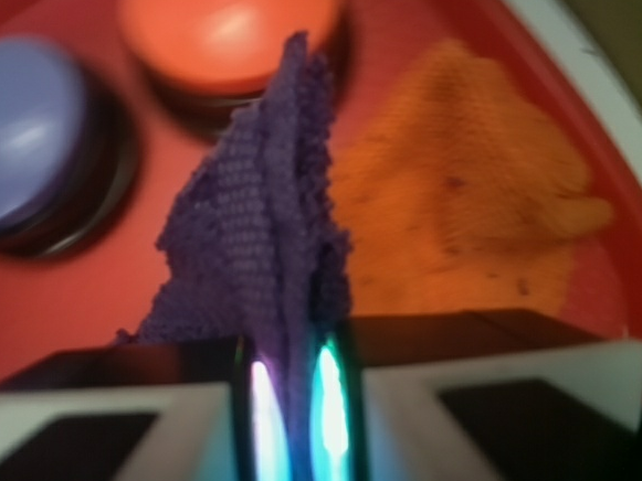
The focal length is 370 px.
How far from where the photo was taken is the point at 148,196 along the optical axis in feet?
0.448

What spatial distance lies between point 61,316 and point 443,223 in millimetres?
146

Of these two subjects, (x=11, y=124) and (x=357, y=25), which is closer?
(x=11, y=124)

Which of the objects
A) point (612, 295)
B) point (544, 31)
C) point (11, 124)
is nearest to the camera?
point (11, 124)

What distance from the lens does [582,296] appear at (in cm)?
13.6

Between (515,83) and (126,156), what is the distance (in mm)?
152

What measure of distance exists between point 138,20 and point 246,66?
0.041 metres

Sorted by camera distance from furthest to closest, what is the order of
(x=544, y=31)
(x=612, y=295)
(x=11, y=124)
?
(x=544, y=31) → (x=612, y=295) → (x=11, y=124)

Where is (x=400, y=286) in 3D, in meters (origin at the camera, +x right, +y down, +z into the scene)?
(0.029, 0.017, 0.134)

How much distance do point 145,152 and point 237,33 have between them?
0.060 meters

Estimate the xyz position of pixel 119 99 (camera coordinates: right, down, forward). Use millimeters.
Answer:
(-75, -53, 129)

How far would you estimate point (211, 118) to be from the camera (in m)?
0.127

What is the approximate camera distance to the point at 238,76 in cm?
11.3

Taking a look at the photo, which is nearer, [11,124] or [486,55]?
[11,124]

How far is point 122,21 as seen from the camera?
0.492 feet

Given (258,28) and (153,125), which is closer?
(258,28)

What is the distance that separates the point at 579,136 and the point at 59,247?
0.639 ft

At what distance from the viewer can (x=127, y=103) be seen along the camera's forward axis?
0.465ft

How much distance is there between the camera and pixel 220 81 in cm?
11.3

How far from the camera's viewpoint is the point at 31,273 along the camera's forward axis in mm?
130

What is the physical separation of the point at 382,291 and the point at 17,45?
0.156m

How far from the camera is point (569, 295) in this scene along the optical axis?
135 mm

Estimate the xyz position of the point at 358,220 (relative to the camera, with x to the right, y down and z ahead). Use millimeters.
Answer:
(14, -7, 133)
